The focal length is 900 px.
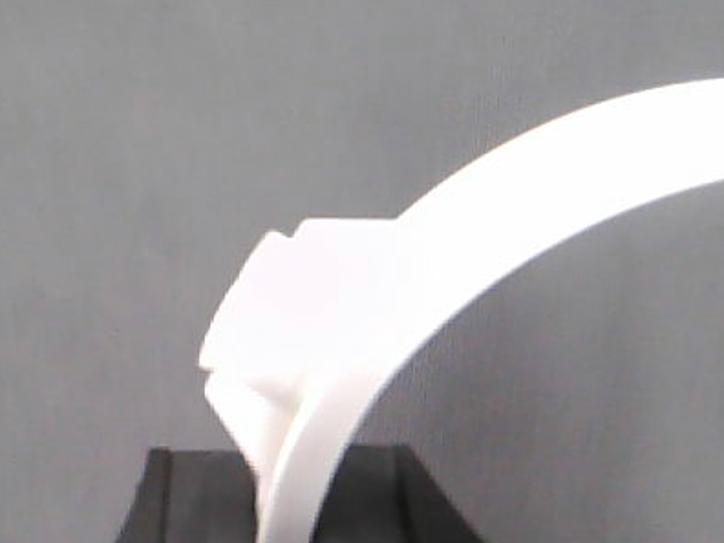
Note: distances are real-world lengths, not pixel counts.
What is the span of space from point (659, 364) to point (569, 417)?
4.5cm

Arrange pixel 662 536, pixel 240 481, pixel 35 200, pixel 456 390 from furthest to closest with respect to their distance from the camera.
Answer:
pixel 35 200 > pixel 456 390 > pixel 662 536 > pixel 240 481

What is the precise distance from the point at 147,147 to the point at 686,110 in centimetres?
40.4

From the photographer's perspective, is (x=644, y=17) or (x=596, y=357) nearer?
(x=596, y=357)

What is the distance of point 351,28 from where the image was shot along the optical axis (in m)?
0.504

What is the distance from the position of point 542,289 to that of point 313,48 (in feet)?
0.615

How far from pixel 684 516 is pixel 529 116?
203mm

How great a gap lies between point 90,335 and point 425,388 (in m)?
0.160

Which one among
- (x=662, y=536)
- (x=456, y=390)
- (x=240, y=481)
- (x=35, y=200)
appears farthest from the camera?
(x=35, y=200)

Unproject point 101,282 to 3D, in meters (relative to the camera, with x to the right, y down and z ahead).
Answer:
(-0.128, 0.005, 0.440)

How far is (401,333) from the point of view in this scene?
0.096m

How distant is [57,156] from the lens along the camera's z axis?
479mm

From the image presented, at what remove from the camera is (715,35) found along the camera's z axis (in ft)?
1.575

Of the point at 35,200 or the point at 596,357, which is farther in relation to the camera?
the point at 35,200

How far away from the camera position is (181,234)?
0.450 meters

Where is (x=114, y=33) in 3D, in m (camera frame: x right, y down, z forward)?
(-0.143, -0.138, 0.518)

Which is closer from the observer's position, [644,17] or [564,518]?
[564,518]

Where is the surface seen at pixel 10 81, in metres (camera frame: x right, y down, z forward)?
(-0.201, -0.109, 0.507)

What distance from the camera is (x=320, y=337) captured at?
101 mm

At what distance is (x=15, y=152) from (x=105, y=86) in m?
0.062

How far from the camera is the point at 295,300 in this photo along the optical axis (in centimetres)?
10.6

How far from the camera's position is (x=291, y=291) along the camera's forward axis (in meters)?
0.107

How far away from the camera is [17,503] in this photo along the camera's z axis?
0.389m
